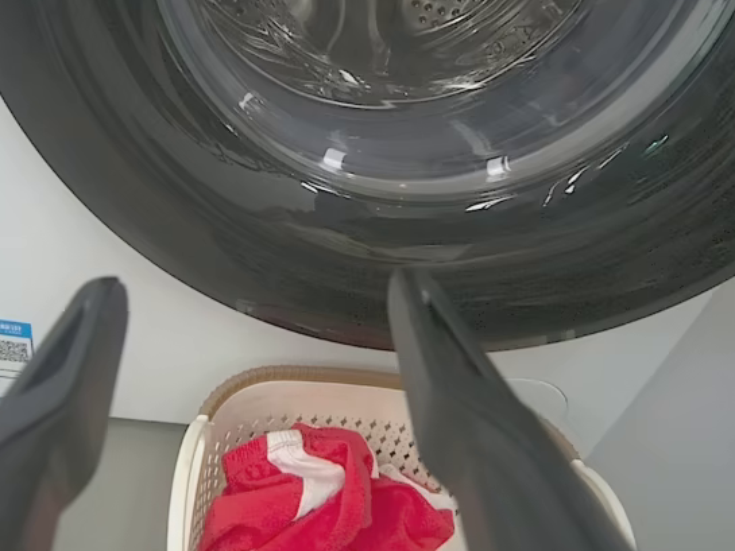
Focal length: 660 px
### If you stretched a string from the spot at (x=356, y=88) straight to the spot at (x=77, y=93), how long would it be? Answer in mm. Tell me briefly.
Approximately 191 mm.

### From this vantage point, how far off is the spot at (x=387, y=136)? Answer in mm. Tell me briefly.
I'd say 469 mm.

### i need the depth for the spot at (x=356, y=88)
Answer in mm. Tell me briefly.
It's roughly 461 mm from the lens.

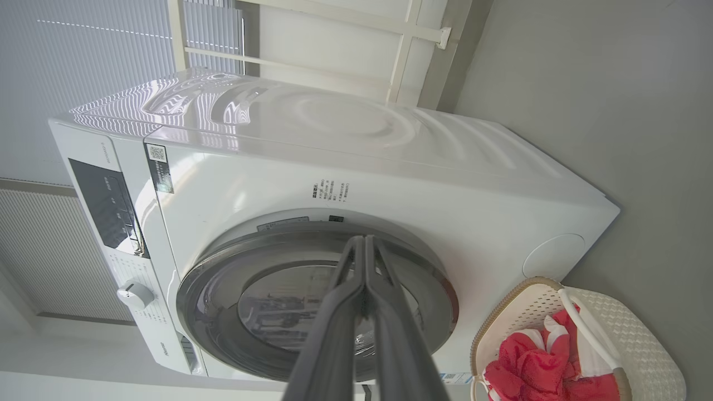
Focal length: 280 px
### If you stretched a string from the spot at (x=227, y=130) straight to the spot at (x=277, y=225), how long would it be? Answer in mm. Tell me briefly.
Approximately 163 mm.

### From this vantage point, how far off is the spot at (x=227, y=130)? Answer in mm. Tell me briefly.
I'd say 401 mm.

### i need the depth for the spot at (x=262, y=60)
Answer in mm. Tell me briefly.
It's roughly 1132 mm from the lens.

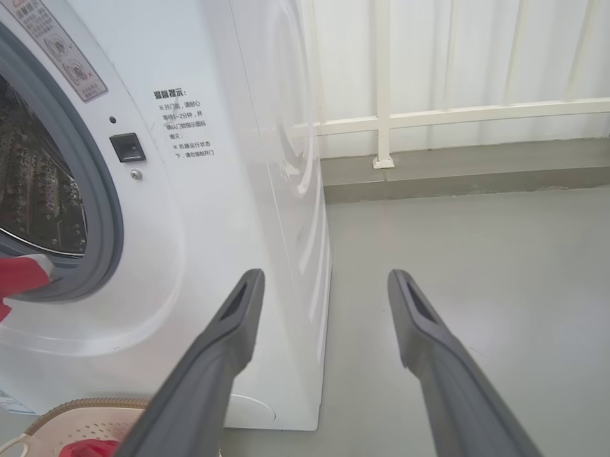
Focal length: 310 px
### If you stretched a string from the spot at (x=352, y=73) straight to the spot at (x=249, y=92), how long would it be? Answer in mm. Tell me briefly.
Approximately 918 mm.

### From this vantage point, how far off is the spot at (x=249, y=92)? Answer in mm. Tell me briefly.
I'd say 256 mm.

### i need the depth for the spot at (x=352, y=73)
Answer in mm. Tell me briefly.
It's roughly 1045 mm from the lens.

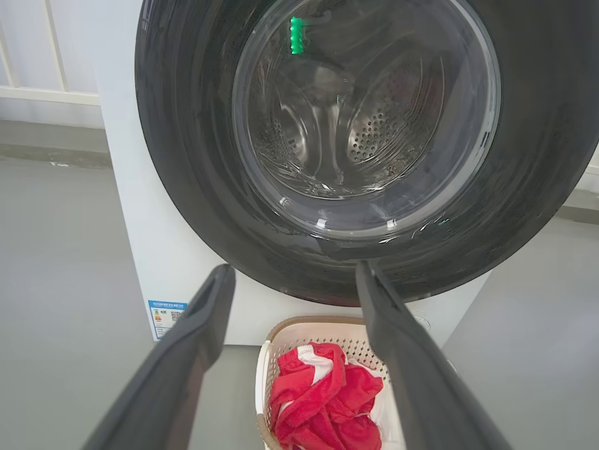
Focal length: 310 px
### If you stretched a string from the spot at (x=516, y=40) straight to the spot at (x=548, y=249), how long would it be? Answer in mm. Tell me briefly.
Approximately 1129 mm.

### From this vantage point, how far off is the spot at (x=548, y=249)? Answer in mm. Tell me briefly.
I'd say 1133 mm.

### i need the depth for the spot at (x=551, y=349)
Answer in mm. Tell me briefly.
It's roughly 741 mm from the lens.

